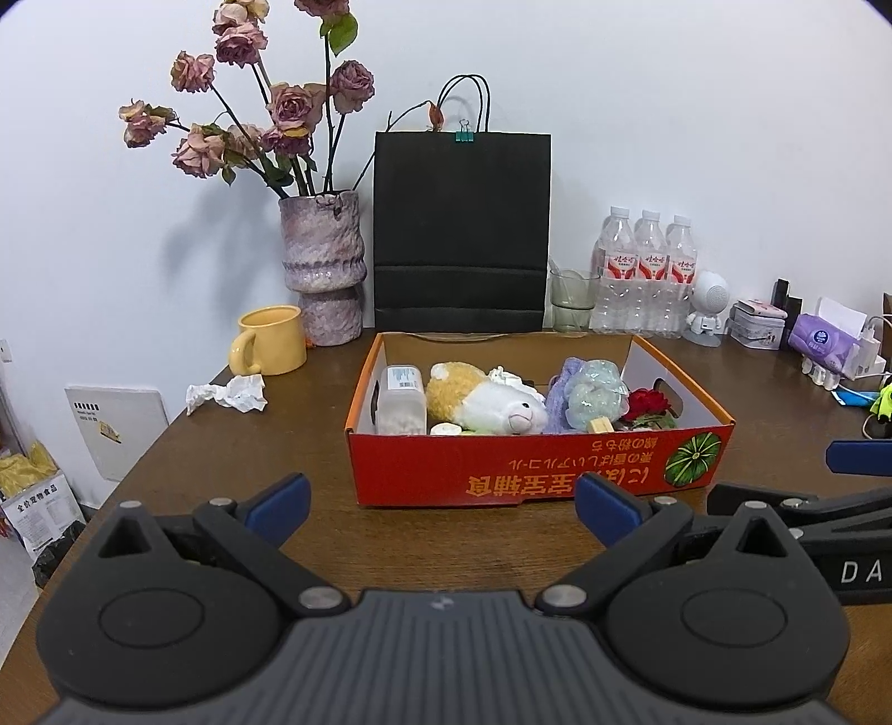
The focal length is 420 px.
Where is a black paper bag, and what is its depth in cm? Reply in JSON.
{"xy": [459, 231], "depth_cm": 56.7}
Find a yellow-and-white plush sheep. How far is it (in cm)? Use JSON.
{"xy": [481, 399], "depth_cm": 37.6}
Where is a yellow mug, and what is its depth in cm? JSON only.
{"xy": [270, 340], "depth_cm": 53.3}
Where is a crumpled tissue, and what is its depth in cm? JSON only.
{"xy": [228, 393], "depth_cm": 47.6}
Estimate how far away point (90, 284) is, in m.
0.708
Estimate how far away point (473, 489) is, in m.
0.310
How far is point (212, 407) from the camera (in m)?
0.474
